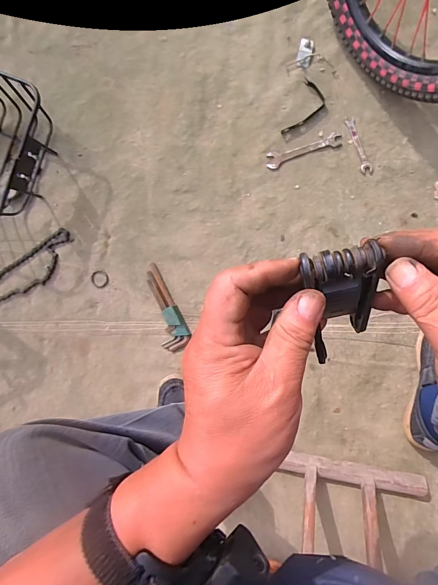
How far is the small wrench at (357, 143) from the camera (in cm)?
66.0
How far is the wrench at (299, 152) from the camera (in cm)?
67.3
